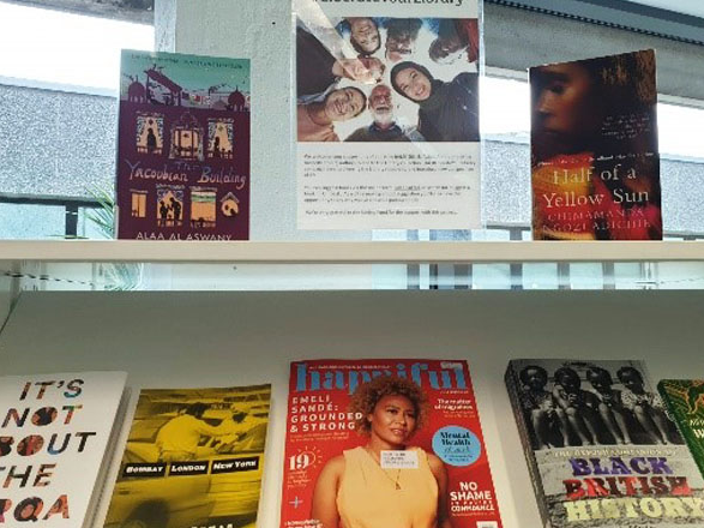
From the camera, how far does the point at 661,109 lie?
0.94 meters

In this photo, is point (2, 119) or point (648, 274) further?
point (2, 119)

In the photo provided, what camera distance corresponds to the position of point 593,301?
3.73 feet

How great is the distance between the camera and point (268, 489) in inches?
34.7

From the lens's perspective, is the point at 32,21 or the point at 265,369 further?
the point at 32,21

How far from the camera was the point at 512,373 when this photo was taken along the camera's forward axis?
39.1 inches

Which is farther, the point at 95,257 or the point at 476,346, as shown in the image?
the point at 476,346

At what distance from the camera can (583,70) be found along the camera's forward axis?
3.20 ft

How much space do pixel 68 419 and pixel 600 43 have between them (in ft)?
8.23

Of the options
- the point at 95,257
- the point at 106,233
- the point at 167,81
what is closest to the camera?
the point at 95,257

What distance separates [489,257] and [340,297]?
1.17ft

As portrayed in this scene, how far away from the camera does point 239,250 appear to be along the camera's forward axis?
2.61 ft

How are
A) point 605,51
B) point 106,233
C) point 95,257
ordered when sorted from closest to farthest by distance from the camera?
point 95,257
point 106,233
point 605,51

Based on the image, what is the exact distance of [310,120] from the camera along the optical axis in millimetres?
940

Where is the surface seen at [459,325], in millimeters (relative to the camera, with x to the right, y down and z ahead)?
(182, 104, 1089)

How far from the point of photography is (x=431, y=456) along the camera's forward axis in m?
0.91

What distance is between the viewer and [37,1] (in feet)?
6.80

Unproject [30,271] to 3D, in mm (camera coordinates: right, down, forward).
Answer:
(-498, 12, 1036)

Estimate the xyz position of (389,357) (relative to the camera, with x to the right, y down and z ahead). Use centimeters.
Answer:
(6, 15, 104)

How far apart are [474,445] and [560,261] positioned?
0.97 feet

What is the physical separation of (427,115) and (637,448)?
566 mm

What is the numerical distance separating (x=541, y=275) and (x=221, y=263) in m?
0.59

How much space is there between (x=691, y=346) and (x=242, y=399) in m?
0.76
